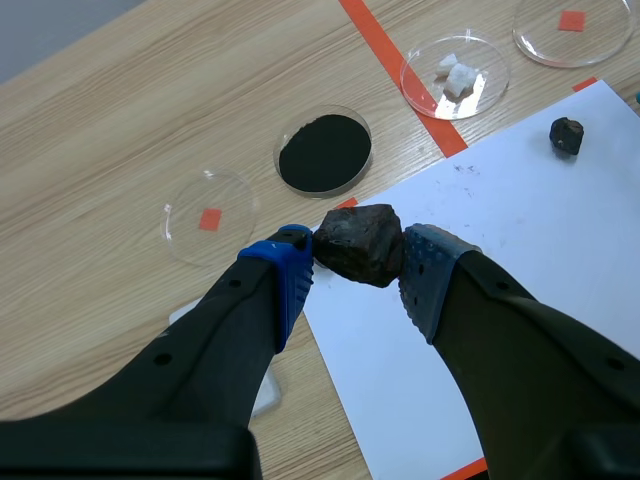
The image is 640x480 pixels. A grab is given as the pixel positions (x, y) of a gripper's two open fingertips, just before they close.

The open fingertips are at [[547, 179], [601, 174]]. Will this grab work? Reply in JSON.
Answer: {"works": false, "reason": "misses"}

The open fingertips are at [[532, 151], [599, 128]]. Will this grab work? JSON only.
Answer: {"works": true}

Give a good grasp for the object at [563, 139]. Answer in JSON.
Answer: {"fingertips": [[532, 130], [596, 152]]}

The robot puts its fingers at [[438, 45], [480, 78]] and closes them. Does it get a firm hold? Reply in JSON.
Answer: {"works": false, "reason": "slips"}

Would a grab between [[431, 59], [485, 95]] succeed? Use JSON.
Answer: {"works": true}

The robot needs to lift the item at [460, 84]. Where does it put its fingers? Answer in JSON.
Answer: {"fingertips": [[434, 60], [478, 97]]}

